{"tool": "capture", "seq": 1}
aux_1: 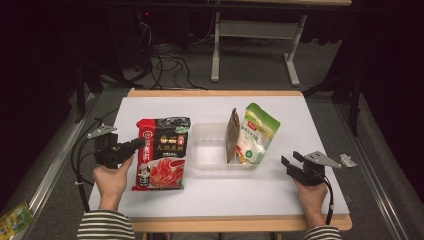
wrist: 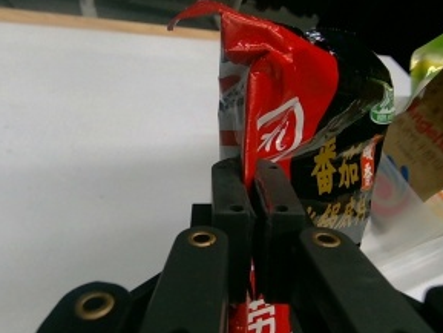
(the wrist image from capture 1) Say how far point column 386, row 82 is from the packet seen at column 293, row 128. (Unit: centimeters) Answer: 5.2
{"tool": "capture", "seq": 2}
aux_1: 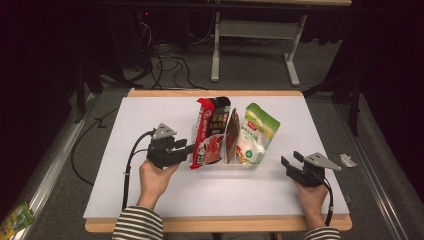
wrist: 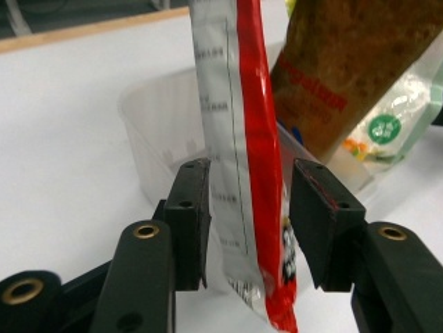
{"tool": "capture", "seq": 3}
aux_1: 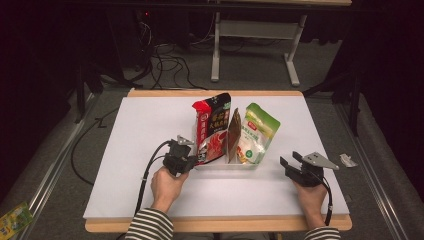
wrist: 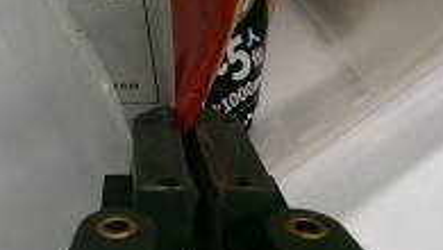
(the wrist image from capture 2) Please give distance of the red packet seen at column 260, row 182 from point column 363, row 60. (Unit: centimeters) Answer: 11.8
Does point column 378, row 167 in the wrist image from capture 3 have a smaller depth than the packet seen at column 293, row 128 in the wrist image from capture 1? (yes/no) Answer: No
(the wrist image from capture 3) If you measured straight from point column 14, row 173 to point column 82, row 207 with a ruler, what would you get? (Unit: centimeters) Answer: 2.5
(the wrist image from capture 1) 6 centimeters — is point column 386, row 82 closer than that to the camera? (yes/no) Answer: No
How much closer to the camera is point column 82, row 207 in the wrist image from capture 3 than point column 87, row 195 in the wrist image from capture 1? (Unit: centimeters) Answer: 10.3
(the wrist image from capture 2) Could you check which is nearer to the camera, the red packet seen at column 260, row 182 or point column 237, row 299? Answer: red packet seen at column 260, row 182
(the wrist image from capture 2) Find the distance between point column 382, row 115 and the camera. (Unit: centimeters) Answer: 24.7
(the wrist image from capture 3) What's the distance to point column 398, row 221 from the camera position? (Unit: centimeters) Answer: 18.8
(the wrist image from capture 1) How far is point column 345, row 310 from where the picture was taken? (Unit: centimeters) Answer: 5.3
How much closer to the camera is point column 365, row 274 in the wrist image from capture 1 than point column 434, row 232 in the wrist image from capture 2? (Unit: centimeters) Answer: 22.3
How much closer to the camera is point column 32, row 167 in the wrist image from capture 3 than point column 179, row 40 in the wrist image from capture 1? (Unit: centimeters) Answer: 29.1
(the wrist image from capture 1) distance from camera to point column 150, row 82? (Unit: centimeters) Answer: 37.1
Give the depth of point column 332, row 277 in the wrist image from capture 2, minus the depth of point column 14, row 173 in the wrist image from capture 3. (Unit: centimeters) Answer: -7.5
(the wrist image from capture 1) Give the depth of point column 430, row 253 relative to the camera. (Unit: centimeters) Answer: 36.1
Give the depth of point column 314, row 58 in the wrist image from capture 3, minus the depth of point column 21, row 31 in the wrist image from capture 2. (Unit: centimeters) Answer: -117.8
